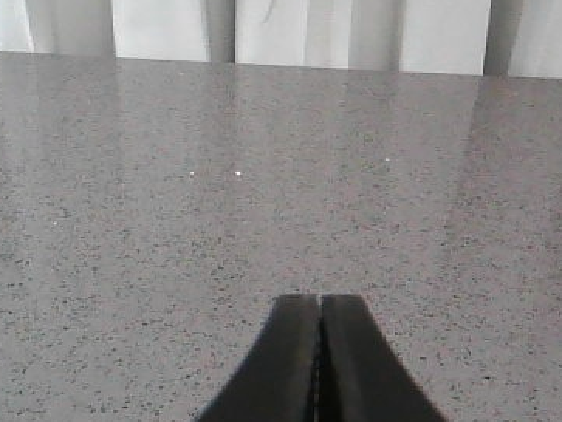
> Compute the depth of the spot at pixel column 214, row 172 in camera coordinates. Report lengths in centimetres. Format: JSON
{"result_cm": 62.3}
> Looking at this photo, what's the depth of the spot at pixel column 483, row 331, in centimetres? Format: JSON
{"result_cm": 46.9}
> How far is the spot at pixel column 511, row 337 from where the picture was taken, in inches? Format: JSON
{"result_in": 18.3}
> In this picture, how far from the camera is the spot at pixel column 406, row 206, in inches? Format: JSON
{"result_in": 23.2}
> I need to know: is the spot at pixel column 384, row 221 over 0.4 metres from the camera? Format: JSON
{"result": true}
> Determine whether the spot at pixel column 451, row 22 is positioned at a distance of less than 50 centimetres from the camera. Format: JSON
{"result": false}
